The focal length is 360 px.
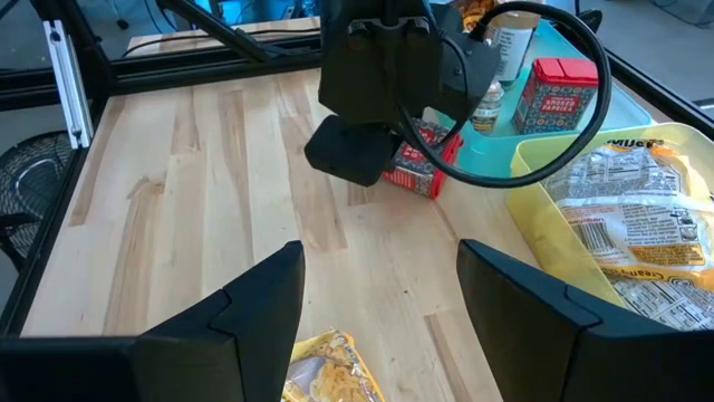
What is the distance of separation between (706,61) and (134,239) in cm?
322.4

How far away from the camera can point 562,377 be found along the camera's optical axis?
68 mm

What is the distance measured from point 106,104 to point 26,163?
2.037ft

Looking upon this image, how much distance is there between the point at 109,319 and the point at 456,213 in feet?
1.065

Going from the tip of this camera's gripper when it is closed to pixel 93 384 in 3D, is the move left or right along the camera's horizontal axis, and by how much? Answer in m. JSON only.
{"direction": "left", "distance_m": 0.037}

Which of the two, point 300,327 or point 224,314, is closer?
point 224,314

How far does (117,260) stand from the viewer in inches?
13.13

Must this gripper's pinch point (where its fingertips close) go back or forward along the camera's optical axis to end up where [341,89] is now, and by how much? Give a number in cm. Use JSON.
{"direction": "forward", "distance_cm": 7.3}

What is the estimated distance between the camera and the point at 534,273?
0.085m

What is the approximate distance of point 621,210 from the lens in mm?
255

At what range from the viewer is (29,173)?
0.912m

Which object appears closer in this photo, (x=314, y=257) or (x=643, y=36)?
(x=314, y=257)

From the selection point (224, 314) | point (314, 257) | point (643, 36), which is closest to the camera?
point (224, 314)

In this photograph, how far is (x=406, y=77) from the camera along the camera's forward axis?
17.8cm

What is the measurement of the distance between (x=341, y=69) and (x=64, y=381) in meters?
0.161

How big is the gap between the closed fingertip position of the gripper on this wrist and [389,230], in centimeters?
24.6

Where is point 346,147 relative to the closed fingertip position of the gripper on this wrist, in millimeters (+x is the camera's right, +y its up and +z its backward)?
(-16, 56, -160)

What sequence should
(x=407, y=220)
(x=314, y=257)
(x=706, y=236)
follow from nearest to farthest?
1. (x=706, y=236)
2. (x=314, y=257)
3. (x=407, y=220)

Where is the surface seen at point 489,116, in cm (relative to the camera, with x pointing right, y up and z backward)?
(15.9, 9.6, -42.6)

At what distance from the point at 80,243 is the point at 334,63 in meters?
0.327

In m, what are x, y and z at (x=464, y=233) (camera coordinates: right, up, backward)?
(0.106, -0.034, -0.350)

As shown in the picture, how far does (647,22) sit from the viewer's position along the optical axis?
8.683 feet

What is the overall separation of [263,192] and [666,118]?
0.502 m

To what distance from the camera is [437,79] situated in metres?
0.179

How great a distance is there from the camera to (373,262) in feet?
1.084

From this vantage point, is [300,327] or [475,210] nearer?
[300,327]

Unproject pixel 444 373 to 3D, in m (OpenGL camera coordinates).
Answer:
(0.067, -0.129, -0.267)
